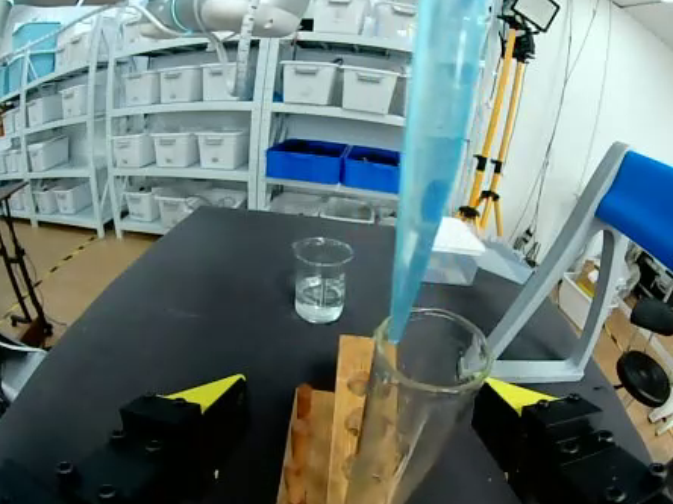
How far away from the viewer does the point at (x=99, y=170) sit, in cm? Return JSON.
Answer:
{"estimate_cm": 195.0}
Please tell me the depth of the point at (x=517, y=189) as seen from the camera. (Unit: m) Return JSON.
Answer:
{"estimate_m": 2.166}
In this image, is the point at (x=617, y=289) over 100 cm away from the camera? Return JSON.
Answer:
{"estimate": true}
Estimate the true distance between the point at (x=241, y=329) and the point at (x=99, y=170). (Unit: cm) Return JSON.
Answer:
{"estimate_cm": 250.6}
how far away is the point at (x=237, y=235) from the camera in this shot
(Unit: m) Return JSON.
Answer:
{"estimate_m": 0.556}
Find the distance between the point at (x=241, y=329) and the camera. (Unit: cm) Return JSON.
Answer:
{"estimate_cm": 34.3}
